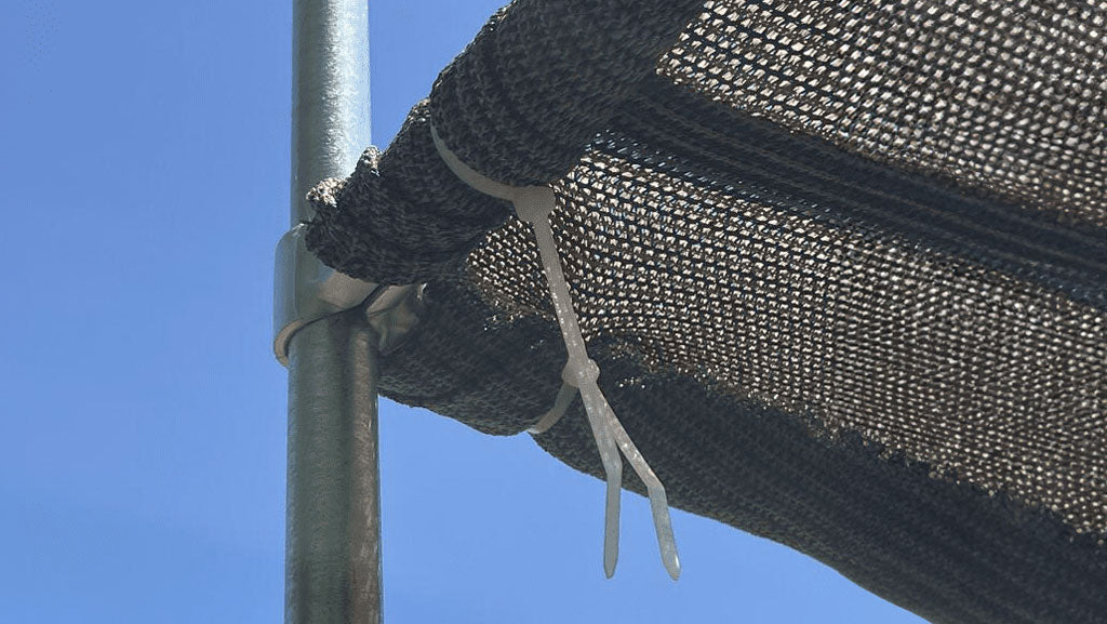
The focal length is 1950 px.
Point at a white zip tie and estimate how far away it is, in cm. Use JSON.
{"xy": [577, 370], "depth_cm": 68.3}
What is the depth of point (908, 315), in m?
0.850
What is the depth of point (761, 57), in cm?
68.9
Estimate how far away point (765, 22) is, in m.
0.684
